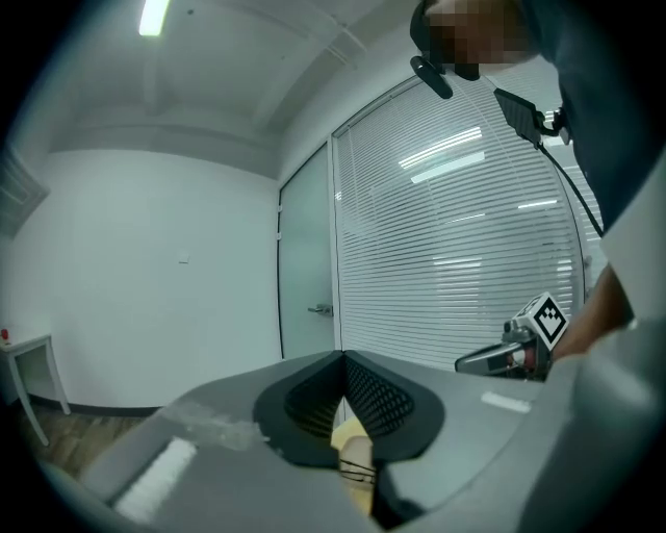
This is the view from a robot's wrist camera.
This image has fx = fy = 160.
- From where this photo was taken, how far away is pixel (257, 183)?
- about 1.51m
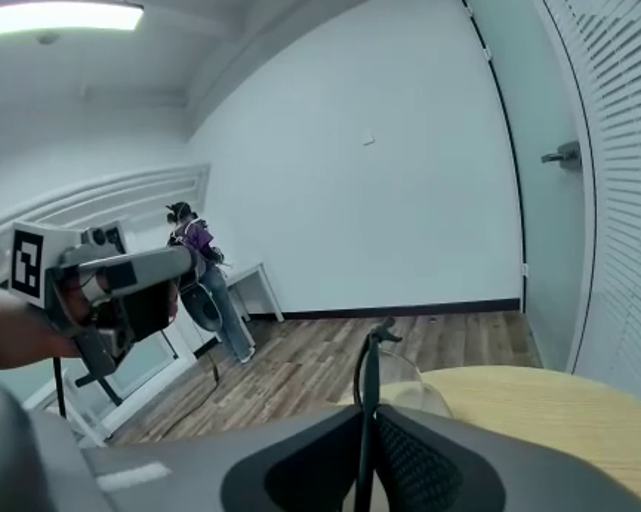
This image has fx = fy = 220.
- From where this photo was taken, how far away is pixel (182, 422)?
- about 1.33m
